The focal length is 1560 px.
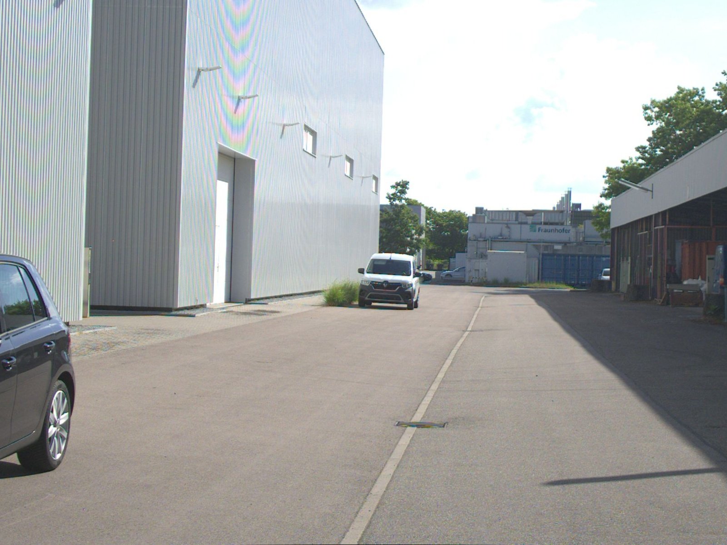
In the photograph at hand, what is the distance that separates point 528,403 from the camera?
57.5ft

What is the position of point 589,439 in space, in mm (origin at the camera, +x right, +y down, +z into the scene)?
(2003, 1476, 13836)

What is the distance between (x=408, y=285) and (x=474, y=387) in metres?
30.3

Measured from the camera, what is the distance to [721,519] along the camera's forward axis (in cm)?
935

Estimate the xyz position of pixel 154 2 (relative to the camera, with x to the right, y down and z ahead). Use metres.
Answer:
(-4.97, -6.36, 36.92)

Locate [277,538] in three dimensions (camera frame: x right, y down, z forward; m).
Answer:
(-0.49, 1.52, 8.96)

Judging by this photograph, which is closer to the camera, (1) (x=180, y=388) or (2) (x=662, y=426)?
(2) (x=662, y=426)

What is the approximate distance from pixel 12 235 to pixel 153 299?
1362 cm

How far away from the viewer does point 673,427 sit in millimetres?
14533

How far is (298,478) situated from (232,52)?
30.6 metres

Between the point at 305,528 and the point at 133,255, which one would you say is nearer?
the point at 305,528

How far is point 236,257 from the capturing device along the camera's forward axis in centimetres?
4598

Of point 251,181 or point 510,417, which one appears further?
point 251,181

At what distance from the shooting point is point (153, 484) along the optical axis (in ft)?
34.6

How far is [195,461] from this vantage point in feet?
38.8

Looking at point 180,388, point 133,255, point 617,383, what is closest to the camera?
point 180,388

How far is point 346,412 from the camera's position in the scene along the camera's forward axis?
53.4 ft

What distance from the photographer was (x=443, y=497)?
10618 millimetres

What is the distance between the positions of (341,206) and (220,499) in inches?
2271

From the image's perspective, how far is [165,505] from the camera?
383 inches

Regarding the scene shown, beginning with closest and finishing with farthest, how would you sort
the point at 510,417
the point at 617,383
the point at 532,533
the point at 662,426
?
the point at 532,533 → the point at 662,426 → the point at 510,417 → the point at 617,383

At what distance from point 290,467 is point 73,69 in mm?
15865

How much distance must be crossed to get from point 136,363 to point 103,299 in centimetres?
1383
